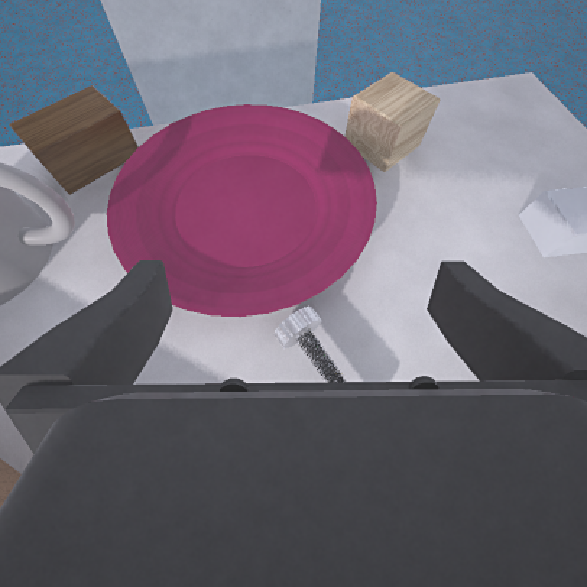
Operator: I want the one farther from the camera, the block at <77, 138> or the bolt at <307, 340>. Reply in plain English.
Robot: Of the block at <77, 138> and the bolt at <307, 340>, the more distant from the viewpoint is the block.
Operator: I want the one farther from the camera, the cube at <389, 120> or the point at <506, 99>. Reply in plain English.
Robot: Of the cube at <389, 120> and the point at <506, 99>, the more distant from the viewpoint is the point at <506, 99>.
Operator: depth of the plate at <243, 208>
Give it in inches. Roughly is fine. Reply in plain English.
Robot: The camera sees the plate at <243, 208> at a depth of 8 inches.
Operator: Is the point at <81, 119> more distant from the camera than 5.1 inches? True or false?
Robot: True.
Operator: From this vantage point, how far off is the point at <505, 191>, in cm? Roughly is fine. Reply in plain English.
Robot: Measured from the camera, the point at <505, 191> is 22 centimeters away.
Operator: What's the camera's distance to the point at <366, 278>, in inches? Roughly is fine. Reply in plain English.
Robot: Looking through the camera, the point at <366, 278> is about 8 inches away.
